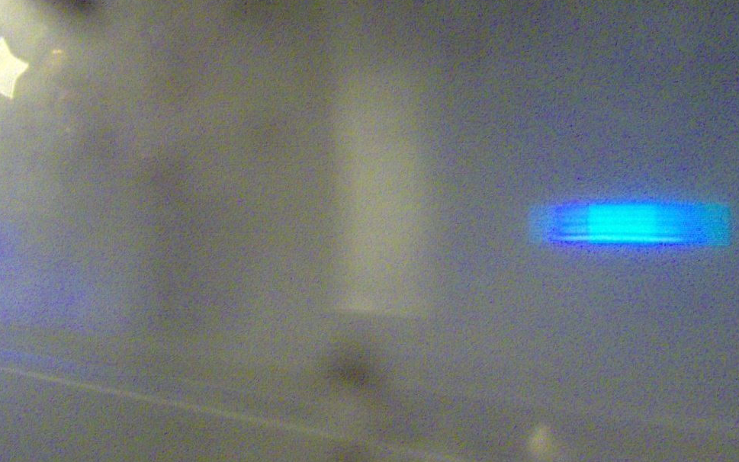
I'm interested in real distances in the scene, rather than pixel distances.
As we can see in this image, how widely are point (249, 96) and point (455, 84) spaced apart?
224cm

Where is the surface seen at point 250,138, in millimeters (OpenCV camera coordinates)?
(-1239, -933, 7815)

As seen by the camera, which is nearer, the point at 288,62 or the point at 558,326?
the point at 558,326

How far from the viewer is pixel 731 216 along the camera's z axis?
572cm

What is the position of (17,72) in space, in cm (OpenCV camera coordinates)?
(-472, -209, 956)

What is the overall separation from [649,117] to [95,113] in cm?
621

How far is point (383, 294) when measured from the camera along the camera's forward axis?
6.96 metres

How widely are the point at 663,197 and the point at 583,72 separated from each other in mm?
1077

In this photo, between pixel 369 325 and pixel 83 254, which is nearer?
pixel 369 325

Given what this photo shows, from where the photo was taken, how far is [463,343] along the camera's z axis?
658cm

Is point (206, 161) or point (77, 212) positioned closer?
point (206, 161)

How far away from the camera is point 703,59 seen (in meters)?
5.80

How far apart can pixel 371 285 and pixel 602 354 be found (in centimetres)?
200

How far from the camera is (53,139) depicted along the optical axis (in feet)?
31.1

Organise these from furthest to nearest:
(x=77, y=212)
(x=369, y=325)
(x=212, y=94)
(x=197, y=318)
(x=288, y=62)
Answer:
(x=77, y=212), (x=197, y=318), (x=212, y=94), (x=288, y=62), (x=369, y=325)

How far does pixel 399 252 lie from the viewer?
699 centimetres

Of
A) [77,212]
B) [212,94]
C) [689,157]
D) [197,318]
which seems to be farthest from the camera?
[77,212]

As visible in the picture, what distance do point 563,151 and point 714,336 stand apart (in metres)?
1.64

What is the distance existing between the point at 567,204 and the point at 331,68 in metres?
2.46

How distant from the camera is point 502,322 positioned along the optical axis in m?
6.42

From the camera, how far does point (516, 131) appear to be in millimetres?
6468

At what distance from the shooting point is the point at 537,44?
6.27m

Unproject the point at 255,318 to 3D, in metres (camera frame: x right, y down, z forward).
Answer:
(-1.23, 0.92, 8.16)
